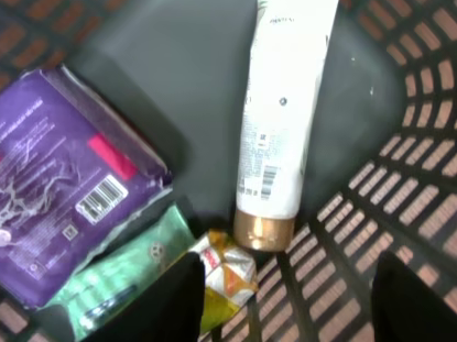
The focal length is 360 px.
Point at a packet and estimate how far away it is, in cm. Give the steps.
Location: (100, 288)
Edges: (68, 314), (187, 224)
Apparent size = √((187 − 68)² + (314 − 224)²) = 149 px
Actual size ≈ 11.4 cm
Depth = focal length × actual size ÷ apparent size = 360 × 11.4 ÷ 149 = 27.5 cm
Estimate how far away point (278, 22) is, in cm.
26.6
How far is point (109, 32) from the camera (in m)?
0.293
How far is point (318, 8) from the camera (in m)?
0.262
